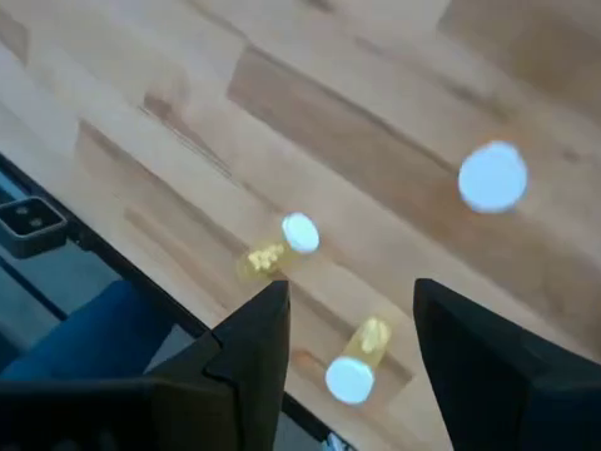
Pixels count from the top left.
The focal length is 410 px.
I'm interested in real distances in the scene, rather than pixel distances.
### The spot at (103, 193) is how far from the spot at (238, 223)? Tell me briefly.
roughly 14.3 cm

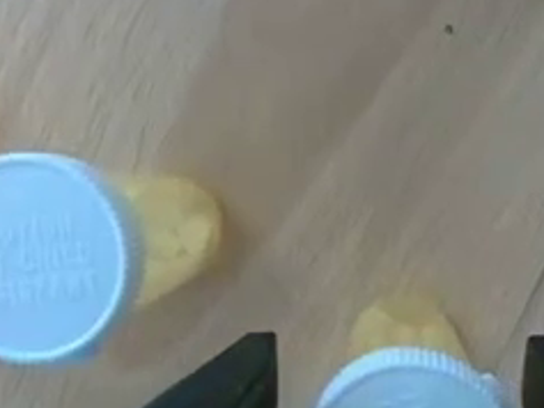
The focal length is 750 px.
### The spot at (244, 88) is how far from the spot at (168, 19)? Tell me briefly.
roughly 2.0 cm

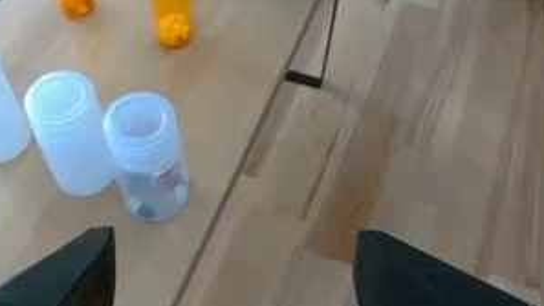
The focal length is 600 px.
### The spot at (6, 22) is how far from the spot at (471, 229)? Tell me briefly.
roughly 35.8 cm

